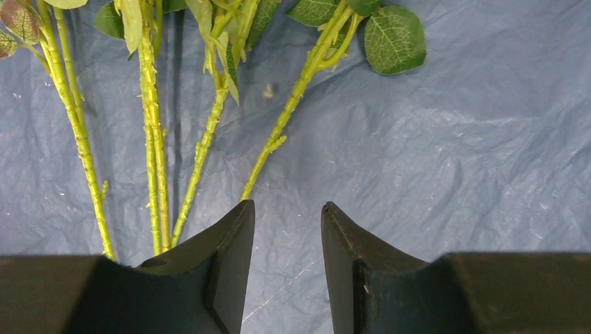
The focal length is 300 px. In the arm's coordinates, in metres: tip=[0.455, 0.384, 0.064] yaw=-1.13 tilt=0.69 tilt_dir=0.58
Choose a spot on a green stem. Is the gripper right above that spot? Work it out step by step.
Green stem: at (325, 38)
Going straight down, the gripper lands at: (294, 187)
Gap right in the image ≈ 0.018 m
Gap up in the image ≈ 0.083 m
Image right, in the arm's axes = (cos(yaw), sin(yaw)) = (cos(-1.13), sin(-1.13)) = (0.427, -0.904)
Image up, in the arm's axes = (-sin(yaw), cos(yaw)) = (0.904, 0.427)
Move = gap right × image right + gap up × image up = 0.018 × (0.427, -0.904) + 0.083 × (0.904, 0.427) = (0.083, 0.019) m
Target = tip + move = (0.455, 0.384) + (0.083, 0.019) = (0.538, 0.403) m
Length of the move = √(0.083² + 0.019²) = 0.085 m
Lined up (within 0.02 m)? 0.085 ≥ 0.02, so no
